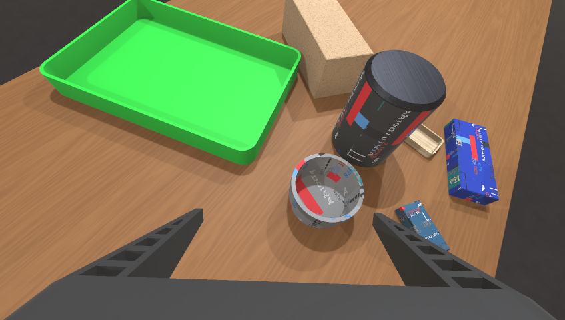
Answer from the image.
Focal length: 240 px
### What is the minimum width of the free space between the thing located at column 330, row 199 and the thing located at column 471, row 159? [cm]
12.3

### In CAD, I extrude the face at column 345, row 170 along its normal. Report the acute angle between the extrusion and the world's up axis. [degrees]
89

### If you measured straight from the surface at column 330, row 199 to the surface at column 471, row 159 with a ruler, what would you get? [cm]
18.0

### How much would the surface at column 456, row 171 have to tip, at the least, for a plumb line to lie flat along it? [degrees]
1

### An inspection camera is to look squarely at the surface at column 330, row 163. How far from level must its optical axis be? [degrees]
2

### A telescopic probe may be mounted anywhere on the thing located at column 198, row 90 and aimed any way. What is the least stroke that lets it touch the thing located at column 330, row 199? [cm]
5.0

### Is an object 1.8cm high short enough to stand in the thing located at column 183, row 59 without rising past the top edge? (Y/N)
Y

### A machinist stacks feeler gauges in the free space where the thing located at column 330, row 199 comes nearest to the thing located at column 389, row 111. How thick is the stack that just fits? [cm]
2.5

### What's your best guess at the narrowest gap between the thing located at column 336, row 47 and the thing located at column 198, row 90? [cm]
0.6

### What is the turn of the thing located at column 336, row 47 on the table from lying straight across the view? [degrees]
72

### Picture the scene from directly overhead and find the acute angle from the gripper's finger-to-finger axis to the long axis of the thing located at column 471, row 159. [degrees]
76

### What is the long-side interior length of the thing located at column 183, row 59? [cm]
25.3

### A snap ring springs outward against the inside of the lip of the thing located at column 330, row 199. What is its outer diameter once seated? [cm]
6.3

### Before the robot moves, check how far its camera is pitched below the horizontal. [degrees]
61

